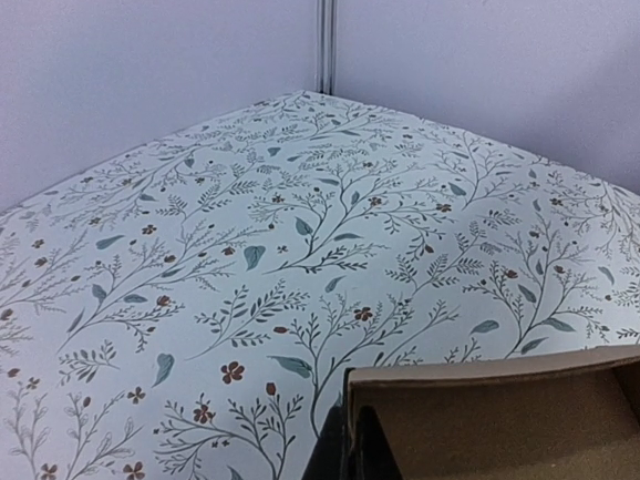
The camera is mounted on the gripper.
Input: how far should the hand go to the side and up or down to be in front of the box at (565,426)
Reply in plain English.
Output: Go 7.2 centimeters to the right and 1.7 centimeters down.
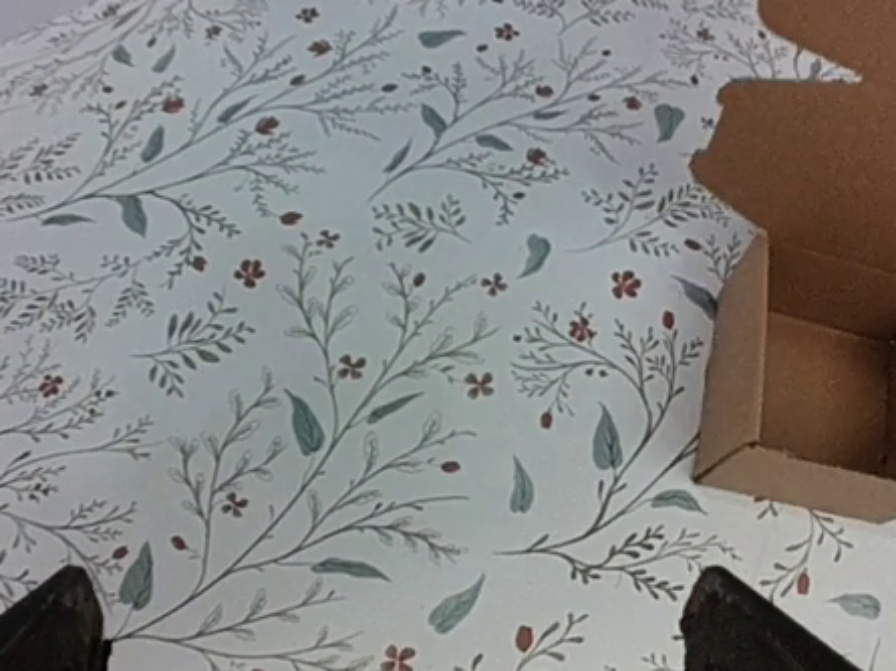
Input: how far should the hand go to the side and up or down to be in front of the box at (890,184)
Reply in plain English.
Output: Go 18.4 centimeters to the right and 2.7 centimeters up.
